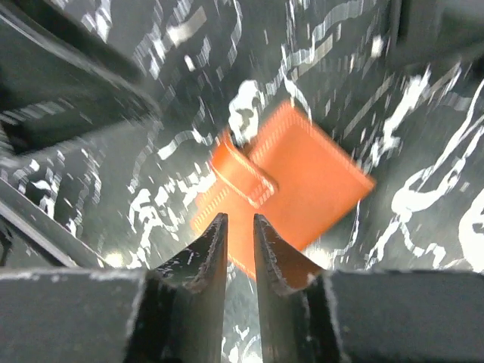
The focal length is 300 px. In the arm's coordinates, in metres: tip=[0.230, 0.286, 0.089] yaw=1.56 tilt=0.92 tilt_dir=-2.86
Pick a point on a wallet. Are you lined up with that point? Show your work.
Wallet: at (293, 177)
Where the gripper would land if lowered straight down: (269, 213)
Error right in the picture ≈ 0.017 m
Error up in the picture ≈ 0.024 m
Picture right, in the arm's axes = (cos(yaw), sin(yaw)) = (cos(1.56), sin(1.56)) = (0.011, 1.000)
Picture up, in the arm's axes = (-sin(yaw), cos(yaw)) = (-1.000, 0.011)
Move = error right · picture right + error up · picture up = 0.017 · (0.011, 1.000) + 0.024 · (-1.000, 0.011) = (-0.024, 0.017) m
New position = tip + move = (0.230, 0.286) + (-0.024, 0.017) = (0.206, 0.303) m
Length of the move = √((-0.024)² + 0.017²) = 0.029 m
Lined up (within 0.02 m)? 0.029 ≥ 0.02, so no
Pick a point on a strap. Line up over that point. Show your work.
Strap: at (232, 168)
Where the gripper would land if lowered straight down: (269, 213)
Error right in the picture ≈ -0.020 m
Error up in the picture ≈ 0.030 m
Picture right, in the arm's axes = (cos(yaw), sin(yaw)) = (cos(1.56), sin(1.56)) = (0.011, 1.000)
Picture up, in the arm's axes = (-sin(yaw), cos(yaw)) = (-1.000, 0.011)
Move = error right · picture right + error up · picture up = -0.020 · (0.011, 1.000) + 0.030 · (-1.000, 0.011) = (-0.030, -0.020) m
New position = tip + move = (0.230, 0.286) + (-0.030, -0.020) = (0.200, 0.266) m
Length of the move = √((-0.030)² + (-0.020)²) = 0.036 m
Lined up before moving (within 0.02 m)? 0.036 ≥ 0.02, so no
